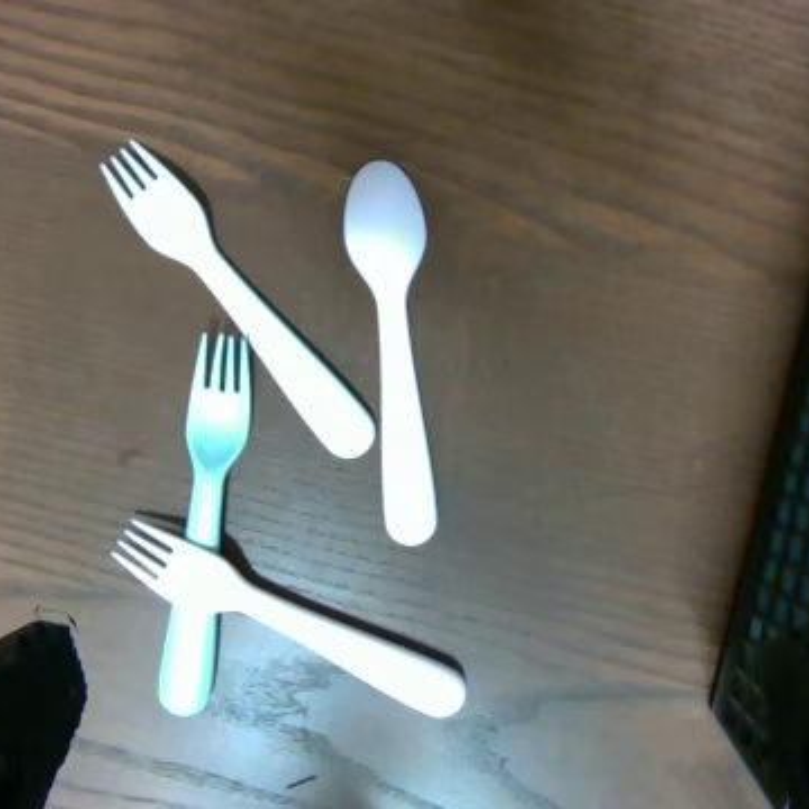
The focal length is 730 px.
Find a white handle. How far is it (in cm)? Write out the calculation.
Pixel: (392, 666)
Opposite edges: (246, 608), (463, 701)
Apparent size = √((463 − 246)² + (701 − 608)²) = 236 px
True size ≈ 10.1 cm
Depth = focal length × true size ÷ apparent size = 730 × 10.1 ÷ 236 = 31.2 cm
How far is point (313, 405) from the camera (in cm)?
30.4
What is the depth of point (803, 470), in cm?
29.5
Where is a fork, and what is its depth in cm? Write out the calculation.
Pixel: (192, 576)
Opposite edges: (120, 544), (463, 702)
Apparent size = √((463 − 120)² + (702 − 544)²) = 378 px
True size ≈ 16.1 cm
Depth = focal length × true size ÷ apparent size = 730 × 16.1 ÷ 378 = 31.1 cm
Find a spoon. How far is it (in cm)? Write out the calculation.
Pixel: (383, 203)
Opposite edges: (382, 162), (397, 539)
Apparent size = √((397 − 382)² + (539 − 162)²) = 377 px
True size ≈ 15.8 cm
Depth = focal length × true size ÷ apparent size = 730 × 15.8 ÷ 377 = 30.6 cm
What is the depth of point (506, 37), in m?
0.307
